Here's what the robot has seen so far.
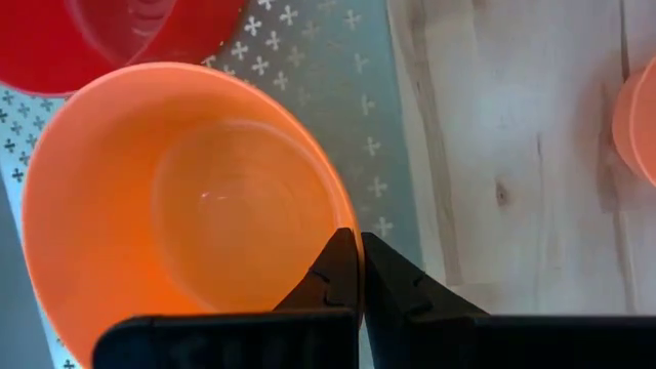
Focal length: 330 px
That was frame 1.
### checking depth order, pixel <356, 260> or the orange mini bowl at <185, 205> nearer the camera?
It looks like pixel <356, 260> is nearer.

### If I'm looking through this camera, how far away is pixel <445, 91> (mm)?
It's roughly 243 millimeters from the lens.

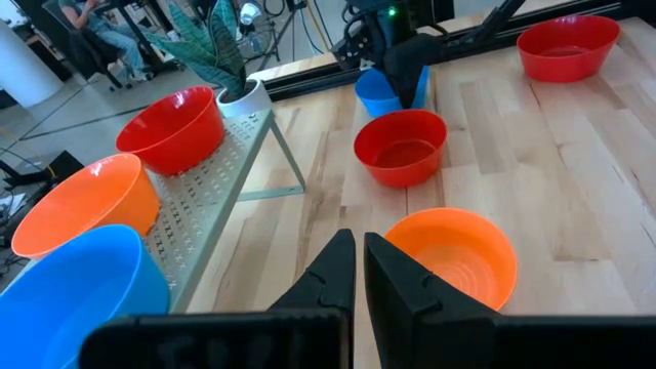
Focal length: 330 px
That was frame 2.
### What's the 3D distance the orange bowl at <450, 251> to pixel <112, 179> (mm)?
It's about 355 millimeters.

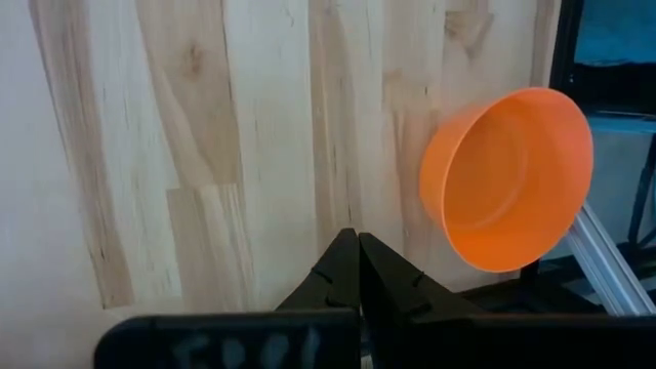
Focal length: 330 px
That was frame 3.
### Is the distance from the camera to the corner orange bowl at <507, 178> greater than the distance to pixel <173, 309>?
yes

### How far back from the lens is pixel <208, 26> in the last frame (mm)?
178 millimeters.

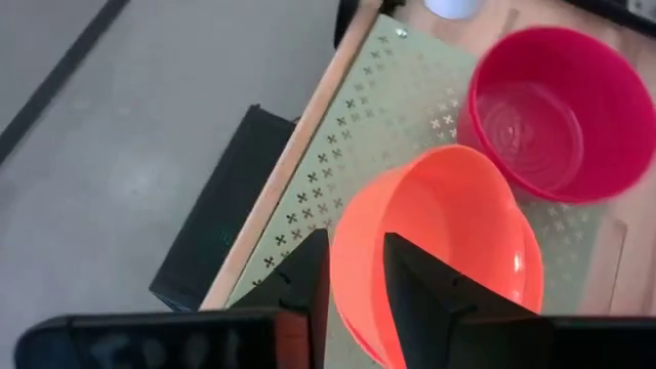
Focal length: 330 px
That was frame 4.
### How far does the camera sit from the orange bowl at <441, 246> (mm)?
Roughly 215 millimeters.

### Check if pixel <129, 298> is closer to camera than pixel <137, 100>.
yes

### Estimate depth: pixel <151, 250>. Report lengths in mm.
Roughly 1138 millimeters.

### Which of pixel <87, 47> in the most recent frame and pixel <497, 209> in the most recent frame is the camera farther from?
Pixel <87, 47> in the most recent frame.

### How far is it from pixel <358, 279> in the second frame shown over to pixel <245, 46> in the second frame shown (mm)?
My estimate is 3730 millimeters.

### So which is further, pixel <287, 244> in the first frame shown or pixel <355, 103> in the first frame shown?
Pixel <355, 103> in the first frame shown is the farther one.

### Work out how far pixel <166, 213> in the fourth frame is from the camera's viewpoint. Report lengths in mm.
That's 1172 millimeters.

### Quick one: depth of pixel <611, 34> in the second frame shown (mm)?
Its depth is about 456 millimeters.

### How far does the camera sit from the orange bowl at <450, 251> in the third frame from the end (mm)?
Depth: 339 millimeters.

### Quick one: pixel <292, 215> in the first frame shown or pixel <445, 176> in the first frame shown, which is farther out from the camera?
It's pixel <445, 176> in the first frame shown.

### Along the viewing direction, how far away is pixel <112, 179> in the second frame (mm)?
It's 339 millimeters away.

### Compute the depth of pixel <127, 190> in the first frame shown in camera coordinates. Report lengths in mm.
Estimated at 137 millimeters.

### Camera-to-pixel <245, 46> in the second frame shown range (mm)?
Approximately 3566 millimeters.

